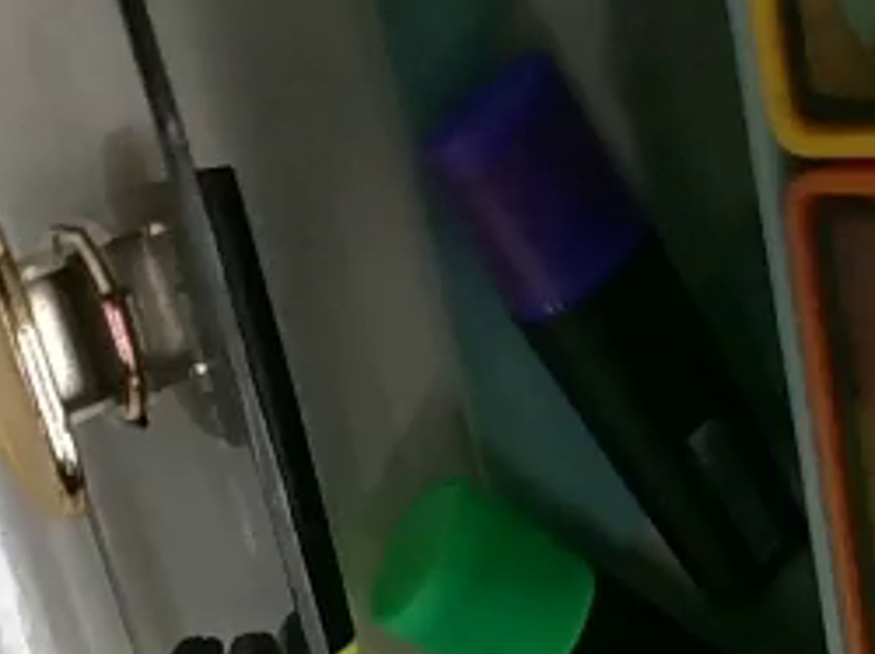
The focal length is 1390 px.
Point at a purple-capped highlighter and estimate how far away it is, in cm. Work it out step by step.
Position in the image: (519, 159)
Opposite edges: (553, 372), (683, 297)
Size in the image = √((683 - 553)² + (372 - 297)²) = 150 px
Physical size ≈ 2.3 cm
Depth = focal length × physical size / size in the image = 1390 × 2.3 / 150 = 21.3 cm
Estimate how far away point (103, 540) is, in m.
0.213
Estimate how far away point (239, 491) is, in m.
0.221
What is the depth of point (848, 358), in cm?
15.1
